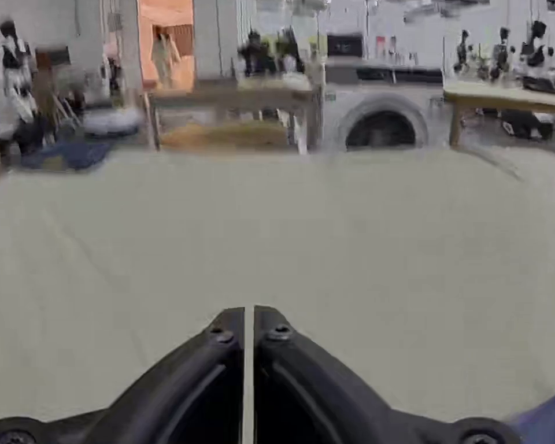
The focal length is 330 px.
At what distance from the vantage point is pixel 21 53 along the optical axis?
7.856 feet

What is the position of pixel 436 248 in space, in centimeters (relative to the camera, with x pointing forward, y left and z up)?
(52.5, -26.9, -5.2)

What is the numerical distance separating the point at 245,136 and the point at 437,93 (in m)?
1.022

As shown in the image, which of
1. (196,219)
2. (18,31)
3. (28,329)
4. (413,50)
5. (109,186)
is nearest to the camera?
(28,329)

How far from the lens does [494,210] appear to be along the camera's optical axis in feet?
2.081

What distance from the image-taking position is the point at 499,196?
0.692 meters

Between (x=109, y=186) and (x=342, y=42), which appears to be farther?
(x=342, y=42)

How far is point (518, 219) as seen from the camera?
0.591 metres

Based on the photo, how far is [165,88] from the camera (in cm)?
149.5

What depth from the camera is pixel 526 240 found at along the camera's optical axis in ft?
1.712

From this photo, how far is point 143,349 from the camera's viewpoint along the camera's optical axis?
13.09 inches

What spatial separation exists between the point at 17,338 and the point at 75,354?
0.089m

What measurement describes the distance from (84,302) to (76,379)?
0.127 m

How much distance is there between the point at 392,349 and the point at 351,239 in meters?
0.241

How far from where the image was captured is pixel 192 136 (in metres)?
1.759

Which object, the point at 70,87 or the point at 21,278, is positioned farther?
the point at 70,87

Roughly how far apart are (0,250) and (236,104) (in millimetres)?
1235

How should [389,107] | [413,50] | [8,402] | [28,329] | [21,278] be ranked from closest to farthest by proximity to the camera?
[8,402], [28,329], [21,278], [389,107], [413,50]

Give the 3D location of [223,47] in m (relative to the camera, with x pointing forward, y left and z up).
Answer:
(5.454, 0.970, 3.235)

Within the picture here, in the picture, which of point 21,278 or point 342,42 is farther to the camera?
point 342,42

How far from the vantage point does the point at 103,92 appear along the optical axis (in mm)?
3124

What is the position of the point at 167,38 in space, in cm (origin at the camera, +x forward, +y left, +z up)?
(547.5, 211.5, 355.2)

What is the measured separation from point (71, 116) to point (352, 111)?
3.875 meters
